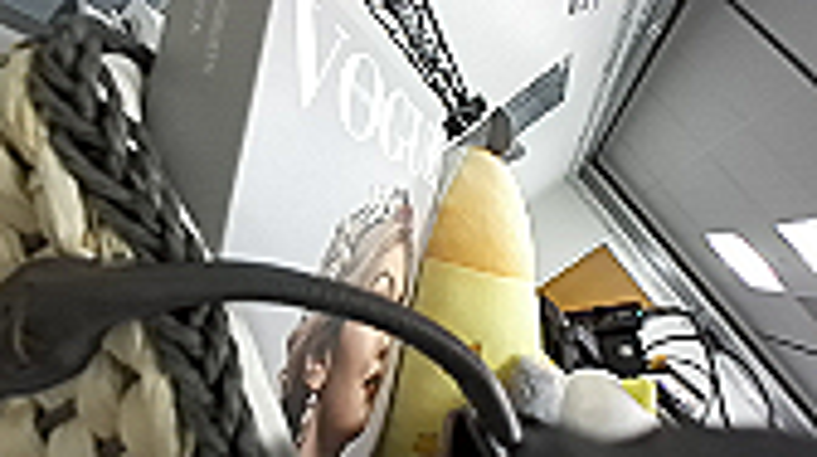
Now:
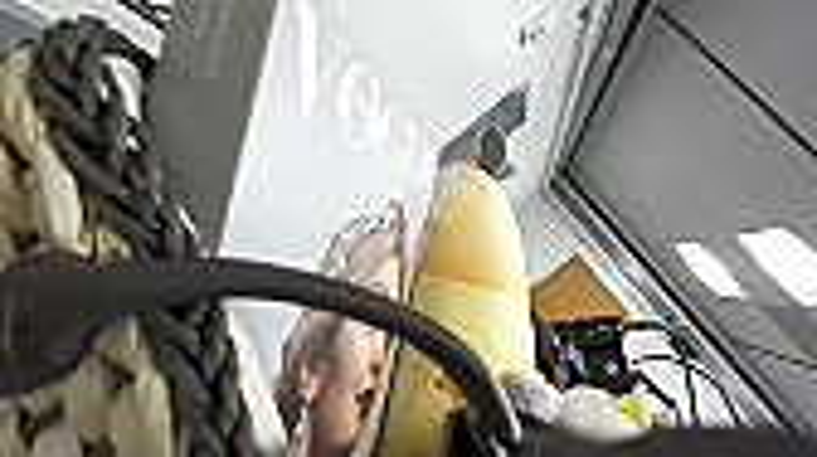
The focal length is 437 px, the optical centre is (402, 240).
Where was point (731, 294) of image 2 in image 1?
[768, 288]
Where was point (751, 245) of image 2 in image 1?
[791, 236]
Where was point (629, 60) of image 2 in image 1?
[674, 39]
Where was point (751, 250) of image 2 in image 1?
[792, 241]
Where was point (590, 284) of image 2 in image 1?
[616, 274]
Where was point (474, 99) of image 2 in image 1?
[511, 75]
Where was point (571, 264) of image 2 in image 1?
[596, 254]
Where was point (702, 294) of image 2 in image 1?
[735, 287]
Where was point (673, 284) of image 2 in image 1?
[703, 276]
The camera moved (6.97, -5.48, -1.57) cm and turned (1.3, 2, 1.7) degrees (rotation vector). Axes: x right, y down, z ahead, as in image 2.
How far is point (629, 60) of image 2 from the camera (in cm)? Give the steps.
Same point in image 1: (674, 39)
Lens distortion: small
With the camera's turn undone = (674, 39) rotated by (-1.3, -2, -1.7) degrees = (645, 47)
Disparity in x = 645 - 629 = 16 px
Pixels from centre = 645 - 402 = 243 px
Depth = (focal length * move right - pixels from centre * move ahead) / disparity = (437 * 6.97 - 243 * (-1.57)) / 16 = (3045.89 - (-381.51)) / 16 = 3427.4 / 16 = 214.2 cm
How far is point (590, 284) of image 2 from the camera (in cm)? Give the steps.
Same point in image 1: (616, 274)
Lens distortion: small
With the camera's turn undone = (616, 274) rotated by (-1.3, -2, -1.7) degrees = (599, 277)
Disparity in x = 599 - 590 = 9 px, too small to triangulate
Depth by eye ≈ 359.5 cm
